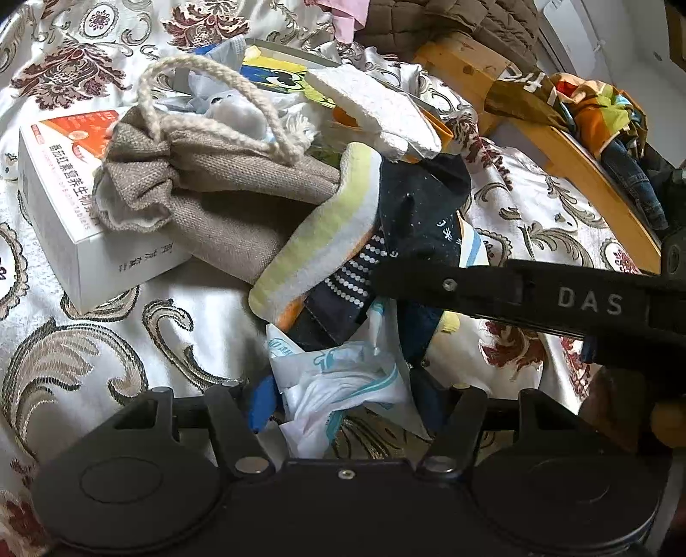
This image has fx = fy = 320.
the spot at <320, 408>/the spot at <503, 368> closer to camera: The spot at <320, 408>
the spot at <314, 151> camera range: 190 mm
farther from camera (the spot at <518, 386> vs the spot at <121, 201>): The spot at <518, 386>
depth reading for the spot at <534, 200>: 356 mm
depth at the spot at <446, 222>: 169 mm
Euclidean distance the spot at <314, 151> to the spot at <121, 201>: 134 mm
